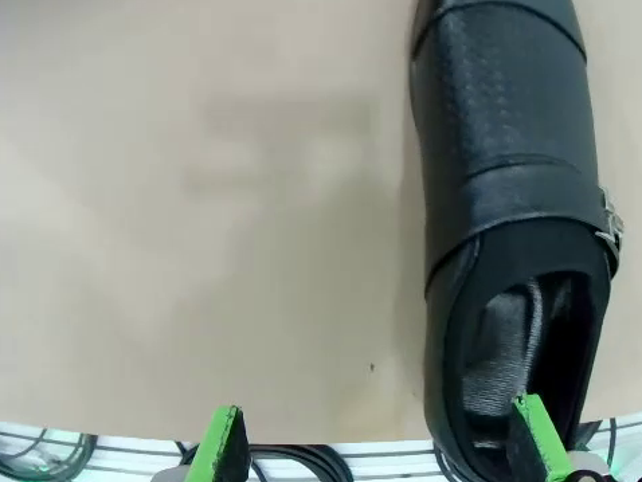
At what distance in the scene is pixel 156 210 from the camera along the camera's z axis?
0.24m

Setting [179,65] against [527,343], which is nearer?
[527,343]

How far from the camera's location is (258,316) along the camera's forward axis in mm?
249

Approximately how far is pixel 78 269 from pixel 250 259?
99 millimetres

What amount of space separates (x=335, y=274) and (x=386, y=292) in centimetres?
2.8

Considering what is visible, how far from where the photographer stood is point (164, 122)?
22.7 cm

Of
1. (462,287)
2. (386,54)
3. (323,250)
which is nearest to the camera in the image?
(462,287)

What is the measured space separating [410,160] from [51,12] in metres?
0.21

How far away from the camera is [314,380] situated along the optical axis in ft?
0.84

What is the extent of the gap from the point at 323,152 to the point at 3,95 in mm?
185

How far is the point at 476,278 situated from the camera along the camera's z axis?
0.501 feet

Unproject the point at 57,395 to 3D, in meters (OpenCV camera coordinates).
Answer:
(-0.169, 0.093, 0.264)

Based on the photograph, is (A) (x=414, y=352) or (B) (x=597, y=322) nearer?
(B) (x=597, y=322)

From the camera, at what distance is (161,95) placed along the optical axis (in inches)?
8.83

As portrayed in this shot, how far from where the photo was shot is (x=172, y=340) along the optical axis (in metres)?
0.25

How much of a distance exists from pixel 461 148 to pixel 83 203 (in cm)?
18.9

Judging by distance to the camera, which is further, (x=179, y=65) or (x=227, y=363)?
(x=227, y=363)

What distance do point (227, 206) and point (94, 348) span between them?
11.7cm

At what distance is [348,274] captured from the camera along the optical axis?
0.797 feet

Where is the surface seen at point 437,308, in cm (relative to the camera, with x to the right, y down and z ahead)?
(4.1, 2.4, 16.8)

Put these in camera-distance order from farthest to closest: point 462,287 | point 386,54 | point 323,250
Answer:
point 323,250 > point 386,54 > point 462,287

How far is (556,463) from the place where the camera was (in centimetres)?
9.2

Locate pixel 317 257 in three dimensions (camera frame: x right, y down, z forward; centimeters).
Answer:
(-0.2, 0.8, 24.1)
